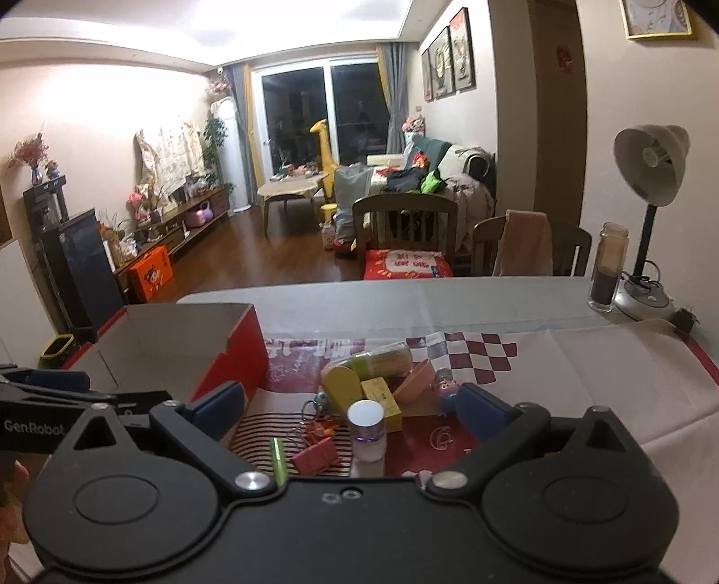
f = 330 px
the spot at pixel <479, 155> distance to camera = 73.3 inches.
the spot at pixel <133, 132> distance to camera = 97.7 inches.
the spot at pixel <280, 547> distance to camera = 1.6 inches.
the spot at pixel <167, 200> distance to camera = 123.0 inches.
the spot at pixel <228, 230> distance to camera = 150.6 inches.
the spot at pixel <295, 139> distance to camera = 177.5 inches.
